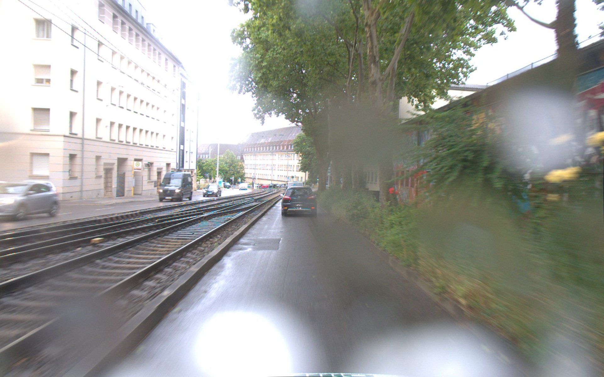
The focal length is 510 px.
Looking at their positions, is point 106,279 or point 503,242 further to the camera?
point 106,279

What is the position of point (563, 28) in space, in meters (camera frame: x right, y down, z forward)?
(3.32, -1.94, 6.57)

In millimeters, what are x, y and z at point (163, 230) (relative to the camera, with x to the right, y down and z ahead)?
(-4376, 1301, 15481)

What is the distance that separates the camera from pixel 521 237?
18.8 ft

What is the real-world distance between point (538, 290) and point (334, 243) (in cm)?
871

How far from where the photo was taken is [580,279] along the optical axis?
3990 millimetres

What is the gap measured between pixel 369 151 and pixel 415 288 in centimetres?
4728

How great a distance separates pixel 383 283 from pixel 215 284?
2.53 metres

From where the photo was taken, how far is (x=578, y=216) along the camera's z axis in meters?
4.80

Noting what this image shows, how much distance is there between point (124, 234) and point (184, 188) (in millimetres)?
32088

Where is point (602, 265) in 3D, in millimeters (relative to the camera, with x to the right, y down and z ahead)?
(2197, 571, 3776)

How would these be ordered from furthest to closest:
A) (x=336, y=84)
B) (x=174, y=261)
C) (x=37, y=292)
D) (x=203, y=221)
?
(x=336, y=84), (x=203, y=221), (x=174, y=261), (x=37, y=292)

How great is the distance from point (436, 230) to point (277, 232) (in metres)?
8.54

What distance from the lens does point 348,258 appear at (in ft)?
34.0

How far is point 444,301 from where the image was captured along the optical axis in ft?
21.6

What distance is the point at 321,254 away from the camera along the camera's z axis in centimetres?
1075

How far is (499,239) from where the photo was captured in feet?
19.2

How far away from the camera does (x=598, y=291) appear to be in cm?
365

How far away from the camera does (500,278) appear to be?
16.4 feet

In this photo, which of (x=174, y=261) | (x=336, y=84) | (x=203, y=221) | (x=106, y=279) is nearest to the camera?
(x=106, y=279)

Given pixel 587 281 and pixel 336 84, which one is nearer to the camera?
pixel 587 281

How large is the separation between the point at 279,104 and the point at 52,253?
41.0 meters

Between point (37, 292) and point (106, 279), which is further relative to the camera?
point (106, 279)
